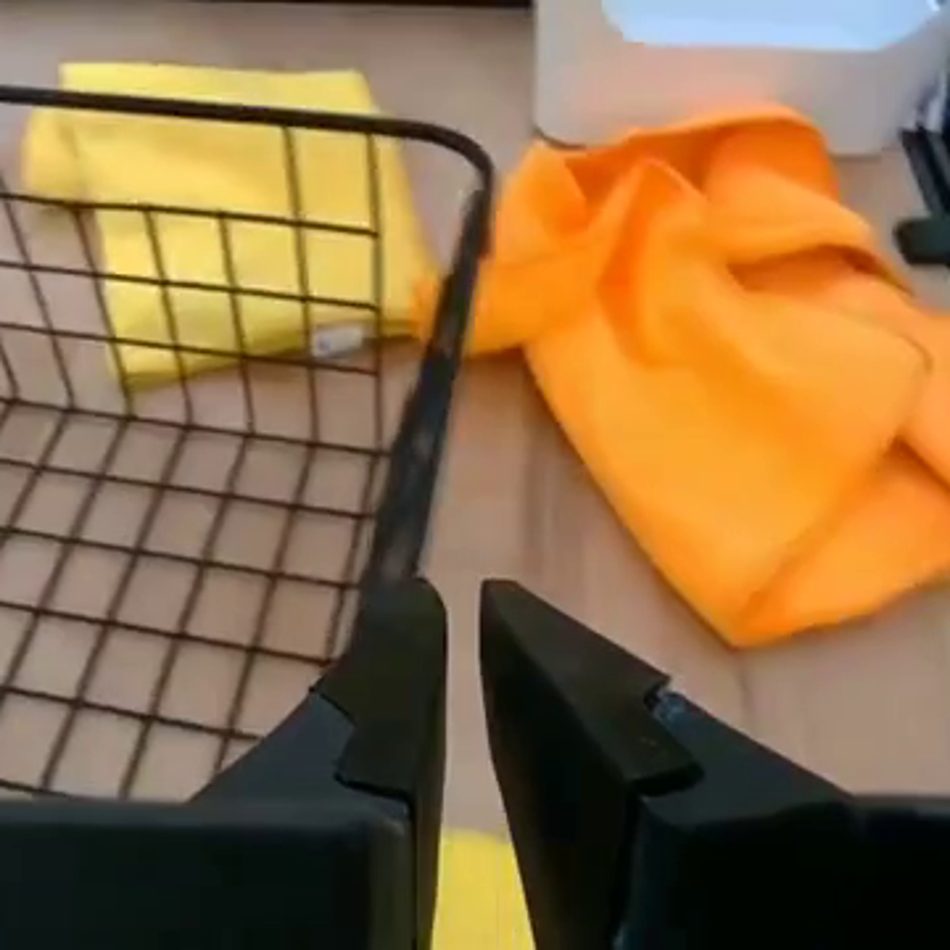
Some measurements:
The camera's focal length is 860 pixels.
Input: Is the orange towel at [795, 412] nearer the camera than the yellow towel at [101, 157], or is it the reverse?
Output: orange towel
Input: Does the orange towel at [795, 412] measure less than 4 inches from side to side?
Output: no
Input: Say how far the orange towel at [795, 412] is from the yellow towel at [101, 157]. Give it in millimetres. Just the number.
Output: 321
